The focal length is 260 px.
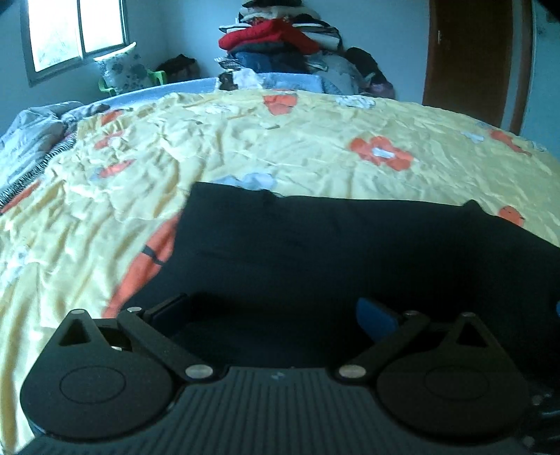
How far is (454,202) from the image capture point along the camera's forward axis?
255 mm

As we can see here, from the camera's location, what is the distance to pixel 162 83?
69.56 inches

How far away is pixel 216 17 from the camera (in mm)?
1868

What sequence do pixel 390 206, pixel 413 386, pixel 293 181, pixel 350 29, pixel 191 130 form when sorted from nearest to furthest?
pixel 413 386, pixel 390 206, pixel 293 181, pixel 191 130, pixel 350 29

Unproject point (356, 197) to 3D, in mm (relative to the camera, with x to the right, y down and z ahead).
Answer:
(83, -39, 264)

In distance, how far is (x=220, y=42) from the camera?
1.610 metres

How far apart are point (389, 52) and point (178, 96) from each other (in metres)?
2.115

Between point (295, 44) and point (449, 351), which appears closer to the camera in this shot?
point (449, 351)

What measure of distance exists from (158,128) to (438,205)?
1.719 feet

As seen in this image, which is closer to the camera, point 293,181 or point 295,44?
point 293,181

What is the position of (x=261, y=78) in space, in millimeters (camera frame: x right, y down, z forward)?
(-56, -548, 800)

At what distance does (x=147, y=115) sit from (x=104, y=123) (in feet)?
0.612

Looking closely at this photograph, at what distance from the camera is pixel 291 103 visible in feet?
1.816

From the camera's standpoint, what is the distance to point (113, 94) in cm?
157.0

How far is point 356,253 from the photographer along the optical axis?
0.617ft

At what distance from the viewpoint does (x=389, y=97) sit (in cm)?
185.4

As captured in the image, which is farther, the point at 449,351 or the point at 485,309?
the point at 485,309

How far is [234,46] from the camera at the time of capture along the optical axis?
61.57 inches

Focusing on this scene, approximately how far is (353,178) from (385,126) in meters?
0.226

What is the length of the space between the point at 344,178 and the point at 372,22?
235.9 cm

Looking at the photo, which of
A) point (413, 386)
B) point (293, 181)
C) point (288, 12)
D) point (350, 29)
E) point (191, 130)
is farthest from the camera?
point (350, 29)

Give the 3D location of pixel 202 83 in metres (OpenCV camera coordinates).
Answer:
(-0.295, -0.592, 0.870)

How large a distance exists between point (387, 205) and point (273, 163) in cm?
16.2
